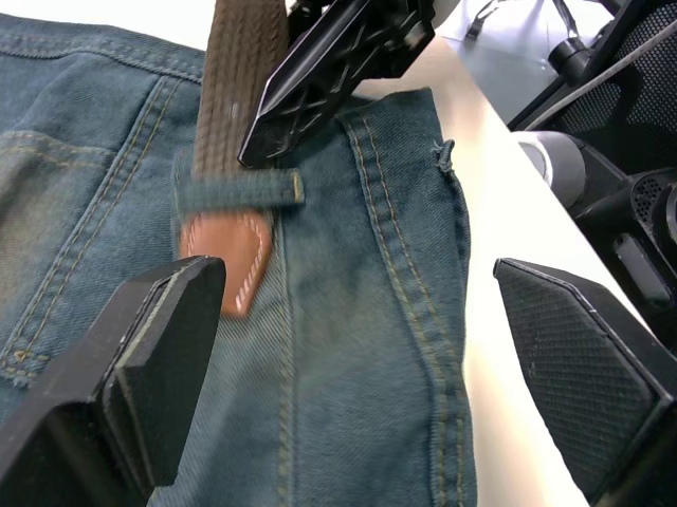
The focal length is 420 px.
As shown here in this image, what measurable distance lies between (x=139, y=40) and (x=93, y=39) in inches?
0.91

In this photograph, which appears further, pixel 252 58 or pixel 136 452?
pixel 252 58

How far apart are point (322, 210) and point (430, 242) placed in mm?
47

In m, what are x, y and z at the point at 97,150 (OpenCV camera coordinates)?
(-0.107, -0.045, 0.184)

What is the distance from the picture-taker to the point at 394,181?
0.183m

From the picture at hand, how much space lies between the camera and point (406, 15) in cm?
15.1

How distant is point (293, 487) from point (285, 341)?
0.152 ft

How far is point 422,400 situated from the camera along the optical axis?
143 mm

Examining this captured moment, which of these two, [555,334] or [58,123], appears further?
[58,123]

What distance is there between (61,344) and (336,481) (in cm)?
10.5

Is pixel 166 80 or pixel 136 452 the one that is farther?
pixel 166 80

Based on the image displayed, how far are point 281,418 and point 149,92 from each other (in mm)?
165

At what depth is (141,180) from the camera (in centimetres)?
18.2

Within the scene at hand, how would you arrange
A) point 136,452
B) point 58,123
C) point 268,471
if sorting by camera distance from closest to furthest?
point 136,452, point 268,471, point 58,123

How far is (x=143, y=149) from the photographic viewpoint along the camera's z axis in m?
0.190

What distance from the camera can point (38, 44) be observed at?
214 millimetres

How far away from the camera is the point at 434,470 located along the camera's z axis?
137 mm

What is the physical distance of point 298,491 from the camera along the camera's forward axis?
0.427 ft

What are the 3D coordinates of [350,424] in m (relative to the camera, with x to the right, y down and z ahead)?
(0.004, 0.057, 0.139)

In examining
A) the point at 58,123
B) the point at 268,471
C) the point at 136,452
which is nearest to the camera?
the point at 136,452

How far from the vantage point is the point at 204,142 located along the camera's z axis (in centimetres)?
16.3

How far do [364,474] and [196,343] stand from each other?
0.085m

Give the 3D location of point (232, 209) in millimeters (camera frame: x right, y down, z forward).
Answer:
(-41, -16, 161)
